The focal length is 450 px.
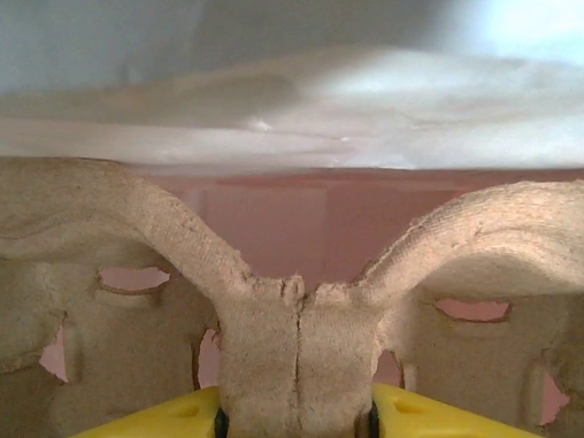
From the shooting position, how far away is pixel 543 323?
0.372ft

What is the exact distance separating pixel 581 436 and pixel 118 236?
0.123m

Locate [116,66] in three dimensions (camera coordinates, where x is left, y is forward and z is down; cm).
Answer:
(2.4, 6.2, -2.1)

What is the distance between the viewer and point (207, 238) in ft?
0.243

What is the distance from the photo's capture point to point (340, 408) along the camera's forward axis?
7.1 cm

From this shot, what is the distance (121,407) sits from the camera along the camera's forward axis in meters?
0.113

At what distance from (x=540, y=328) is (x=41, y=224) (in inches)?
4.60

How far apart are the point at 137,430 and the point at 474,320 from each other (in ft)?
0.266

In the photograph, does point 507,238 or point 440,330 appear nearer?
point 507,238

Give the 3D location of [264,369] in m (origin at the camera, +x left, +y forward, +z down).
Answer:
(0.004, 0.072, 0.024)

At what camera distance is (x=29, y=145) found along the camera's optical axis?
0.078m

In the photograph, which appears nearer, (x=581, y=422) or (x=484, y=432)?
(x=484, y=432)

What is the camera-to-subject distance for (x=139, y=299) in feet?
0.360

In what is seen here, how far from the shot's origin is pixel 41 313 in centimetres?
11.3

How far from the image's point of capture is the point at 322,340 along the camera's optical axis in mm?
72

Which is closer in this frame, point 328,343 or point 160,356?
point 328,343

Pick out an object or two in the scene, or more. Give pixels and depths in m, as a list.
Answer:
- brown moulded-pulp cup carrier (294,333): 0.072 m

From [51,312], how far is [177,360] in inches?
1.40
